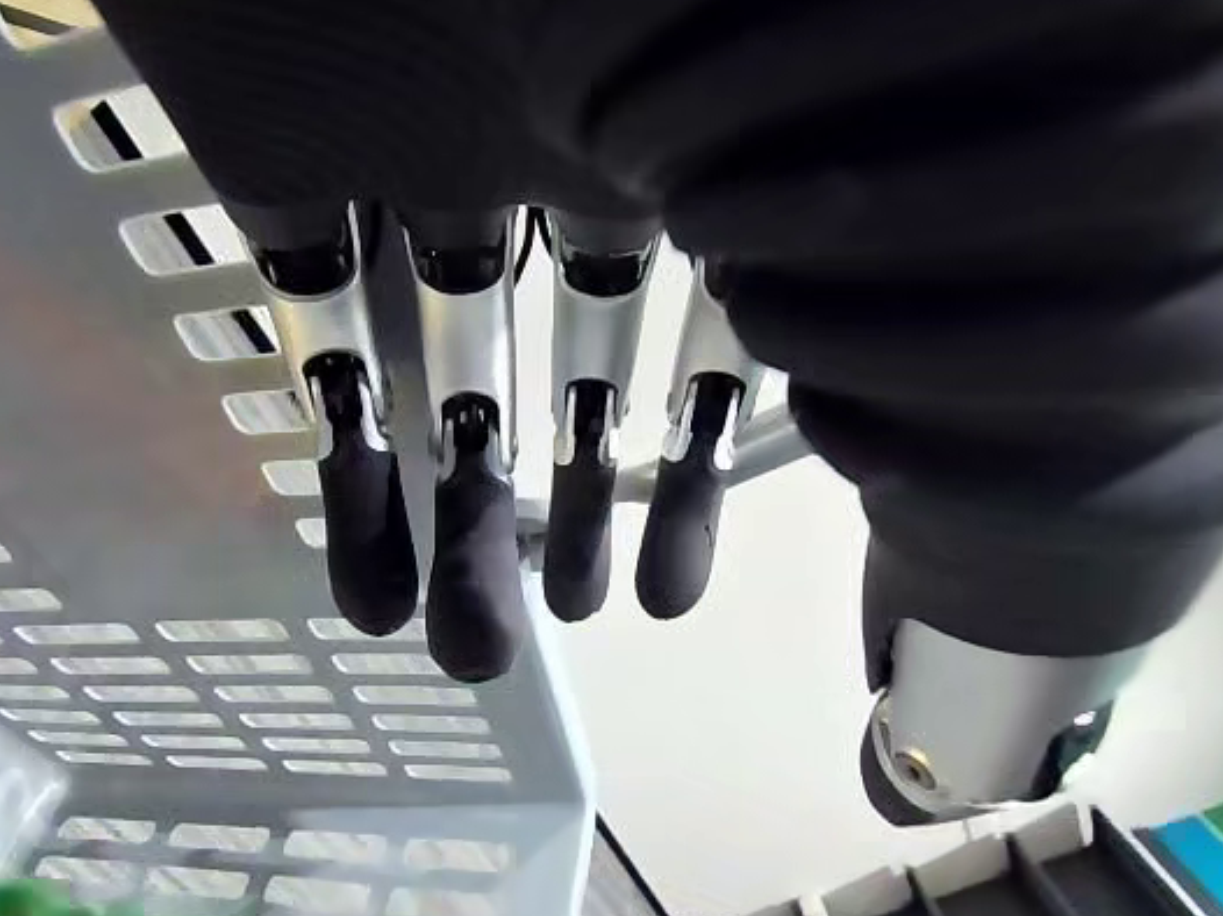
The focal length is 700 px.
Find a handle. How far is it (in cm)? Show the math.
Location: (370, 552)
Edge pixels: (336, 355), (383, 634)
Apparent size = √((383 − 336)² + (634 − 355)²) = 283 px
Real size ≈ 5.4 cm
Distance from the camera = focal length × real size / apparent size = 700 × 5.4 / 283 = 13.4 cm
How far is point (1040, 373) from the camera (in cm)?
7.1
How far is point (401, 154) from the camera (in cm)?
7.8
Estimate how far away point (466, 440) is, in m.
0.135
